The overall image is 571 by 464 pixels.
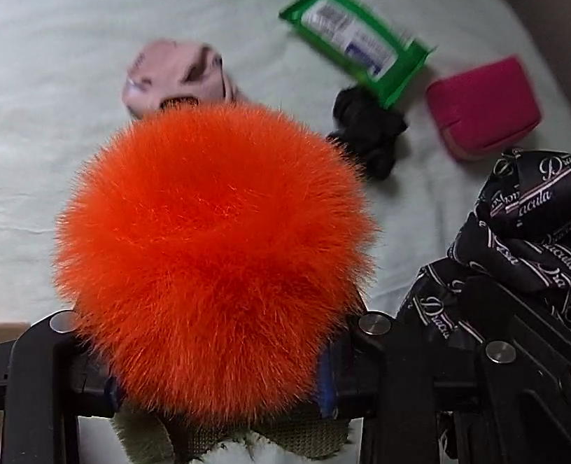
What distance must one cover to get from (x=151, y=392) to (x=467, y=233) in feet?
0.356

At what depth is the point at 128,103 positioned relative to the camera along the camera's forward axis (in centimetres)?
28.1

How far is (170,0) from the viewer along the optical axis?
0.308 m

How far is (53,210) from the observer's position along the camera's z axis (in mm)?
267

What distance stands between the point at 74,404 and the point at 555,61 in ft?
2.269

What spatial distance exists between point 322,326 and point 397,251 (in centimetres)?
23.6

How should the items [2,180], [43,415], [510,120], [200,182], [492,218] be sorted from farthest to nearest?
[510,120] > [2,180] > [492,218] > [200,182] > [43,415]

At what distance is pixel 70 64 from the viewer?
0.283 m

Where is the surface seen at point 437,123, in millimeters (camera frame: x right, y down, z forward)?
(125, -82, 327)

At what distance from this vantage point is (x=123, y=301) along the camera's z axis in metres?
0.075

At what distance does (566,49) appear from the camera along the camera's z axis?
19.46 inches

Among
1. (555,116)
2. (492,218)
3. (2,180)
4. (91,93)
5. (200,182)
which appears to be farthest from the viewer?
(555,116)

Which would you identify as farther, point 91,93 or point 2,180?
point 91,93

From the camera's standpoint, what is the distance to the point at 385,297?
0.301 metres

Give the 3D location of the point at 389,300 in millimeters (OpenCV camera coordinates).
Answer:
(74, 51, 301)

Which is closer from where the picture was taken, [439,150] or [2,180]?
[2,180]

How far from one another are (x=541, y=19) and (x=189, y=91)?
1.848 ft

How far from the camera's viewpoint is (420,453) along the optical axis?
0.063m

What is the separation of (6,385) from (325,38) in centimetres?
30.8

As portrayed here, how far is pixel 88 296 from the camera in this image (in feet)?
0.253

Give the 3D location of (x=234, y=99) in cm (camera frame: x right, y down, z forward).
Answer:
(-3.5, -9.0, 28.3)

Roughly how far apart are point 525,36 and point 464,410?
17.27 inches

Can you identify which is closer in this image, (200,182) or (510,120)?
(200,182)
